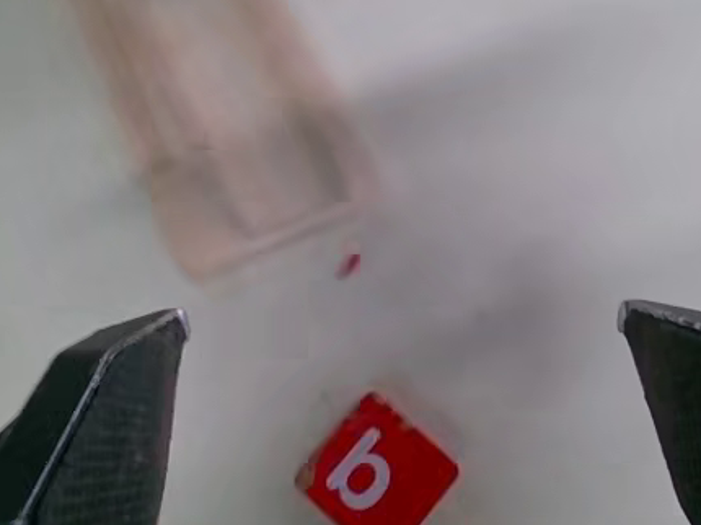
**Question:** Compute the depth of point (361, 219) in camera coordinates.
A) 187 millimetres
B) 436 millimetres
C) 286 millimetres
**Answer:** A

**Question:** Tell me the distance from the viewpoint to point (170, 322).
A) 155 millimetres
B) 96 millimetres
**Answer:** B

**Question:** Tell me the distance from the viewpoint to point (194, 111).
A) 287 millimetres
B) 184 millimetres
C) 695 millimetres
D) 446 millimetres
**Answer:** B

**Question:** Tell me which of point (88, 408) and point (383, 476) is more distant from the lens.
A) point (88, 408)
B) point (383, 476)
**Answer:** B

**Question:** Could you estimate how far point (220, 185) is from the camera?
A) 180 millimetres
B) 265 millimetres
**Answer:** A

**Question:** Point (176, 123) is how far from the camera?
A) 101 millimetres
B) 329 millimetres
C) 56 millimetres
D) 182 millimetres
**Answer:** D

